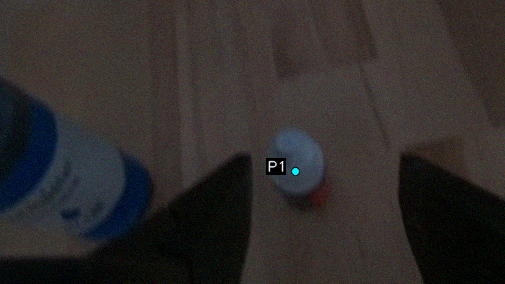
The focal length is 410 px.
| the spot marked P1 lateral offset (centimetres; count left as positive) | 1 |
